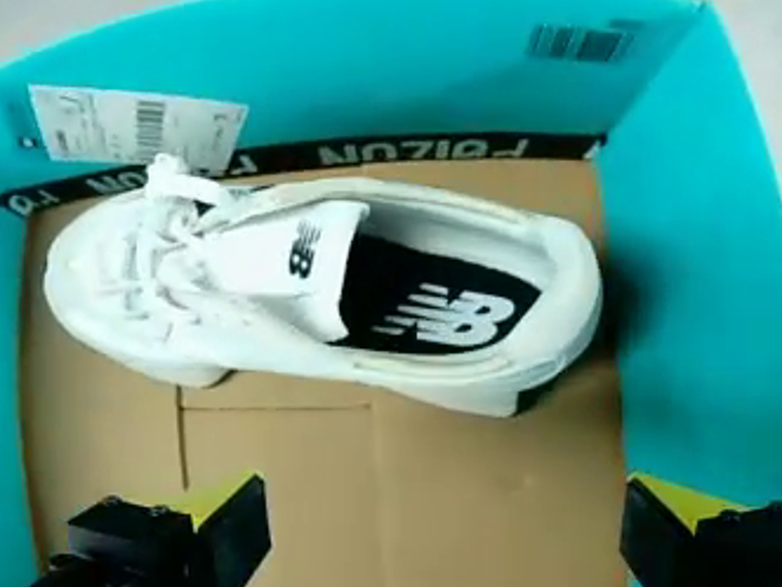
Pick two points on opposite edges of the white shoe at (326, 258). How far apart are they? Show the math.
Actual size ≈ 7.0 cm
Endpoints: (314, 378), (334, 180)
Apparent size = √((334 - 314)² + (378 - 180)²) = 199 px
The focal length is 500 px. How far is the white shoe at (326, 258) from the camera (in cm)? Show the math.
Depth = focal length × actual size / apparent size = 500 × 7.0 / 199 = 17.6 cm
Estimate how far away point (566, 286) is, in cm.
15.5
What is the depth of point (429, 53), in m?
0.18
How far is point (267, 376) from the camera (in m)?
0.26
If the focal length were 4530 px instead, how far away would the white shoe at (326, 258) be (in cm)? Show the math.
Depth = focal length × actual size / apparent size = 4530 × 7.0 / 199 = 159.3 cm
